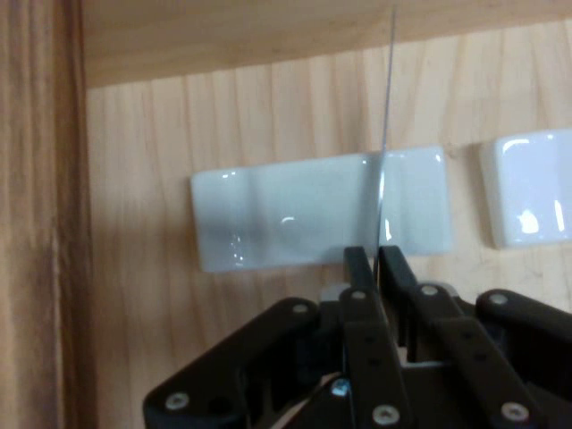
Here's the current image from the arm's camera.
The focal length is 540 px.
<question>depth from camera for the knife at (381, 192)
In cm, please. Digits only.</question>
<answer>21.3</answer>
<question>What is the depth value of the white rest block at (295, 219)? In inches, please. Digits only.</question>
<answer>8.6</answer>
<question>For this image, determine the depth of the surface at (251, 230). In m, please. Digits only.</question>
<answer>0.220</answer>
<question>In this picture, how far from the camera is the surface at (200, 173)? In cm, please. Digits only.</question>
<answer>22.4</answer>
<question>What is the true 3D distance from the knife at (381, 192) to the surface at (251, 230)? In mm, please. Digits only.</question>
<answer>54</answer>
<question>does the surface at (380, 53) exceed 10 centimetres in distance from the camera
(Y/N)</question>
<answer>Y</answer>
